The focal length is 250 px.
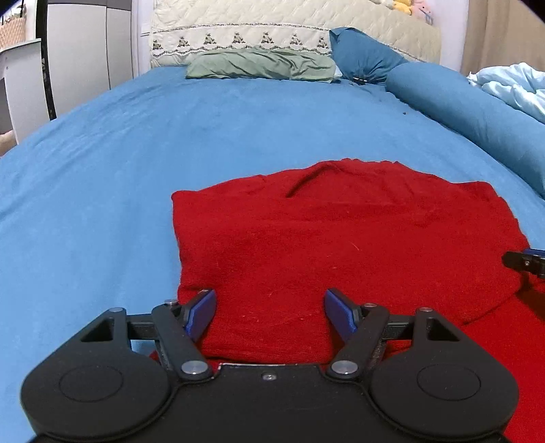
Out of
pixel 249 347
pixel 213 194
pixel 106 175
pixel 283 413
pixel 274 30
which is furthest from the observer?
pixel 274 30

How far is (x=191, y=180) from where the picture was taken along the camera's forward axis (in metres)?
0.271

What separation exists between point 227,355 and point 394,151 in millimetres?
423

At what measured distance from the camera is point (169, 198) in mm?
243

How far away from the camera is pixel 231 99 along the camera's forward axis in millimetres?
579

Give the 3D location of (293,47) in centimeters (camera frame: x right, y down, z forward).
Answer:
(13.4, -106.4, 113.9)

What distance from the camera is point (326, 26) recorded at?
3.474ft

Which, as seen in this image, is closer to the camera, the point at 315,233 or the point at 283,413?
the point at 283,413

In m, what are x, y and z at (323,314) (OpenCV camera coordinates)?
(0.032, 0.045, 0.144)

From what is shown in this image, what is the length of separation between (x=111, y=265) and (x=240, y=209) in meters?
0.118

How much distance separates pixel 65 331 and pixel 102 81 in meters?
1.370

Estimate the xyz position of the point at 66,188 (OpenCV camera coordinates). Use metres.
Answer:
(-0.269, -0.065, 0.254)

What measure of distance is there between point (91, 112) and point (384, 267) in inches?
30.91

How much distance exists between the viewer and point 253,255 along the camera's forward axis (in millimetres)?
173

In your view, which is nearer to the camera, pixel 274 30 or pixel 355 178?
pixel 355 178

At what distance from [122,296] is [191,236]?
68 mm

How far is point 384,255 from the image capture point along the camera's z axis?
0.588 ft

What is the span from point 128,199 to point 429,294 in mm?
289

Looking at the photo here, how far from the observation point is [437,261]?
17.6 centimetres

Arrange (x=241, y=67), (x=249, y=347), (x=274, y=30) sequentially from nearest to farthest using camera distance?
(x=249, y=347) < (x=241, y=67) < (x=274, y=30)

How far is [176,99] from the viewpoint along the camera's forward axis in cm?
58.2

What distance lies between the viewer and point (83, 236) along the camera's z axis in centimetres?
19.4

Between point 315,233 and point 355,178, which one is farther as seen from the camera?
point 355,178
